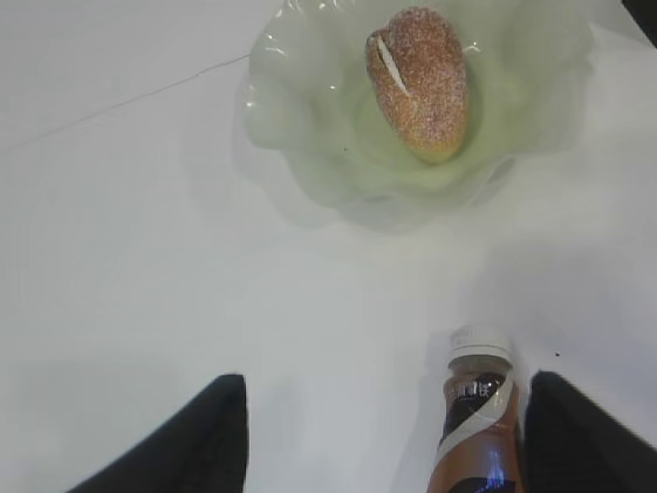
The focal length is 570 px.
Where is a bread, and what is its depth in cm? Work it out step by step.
Pixel: (413, 55)
Endpoints: (377, 101), (465, 72)
Size in the image = sqrt((465 - 377)^2 + (101 - 72)^2) = 93 px
Physical size: about 5.7 cm
Distance = focal length * physical size / size in the image = 570 * 5.7 / 93 = 34.9 cm
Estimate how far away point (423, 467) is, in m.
0.31
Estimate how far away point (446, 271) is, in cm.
35.5
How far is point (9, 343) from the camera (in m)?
0.40
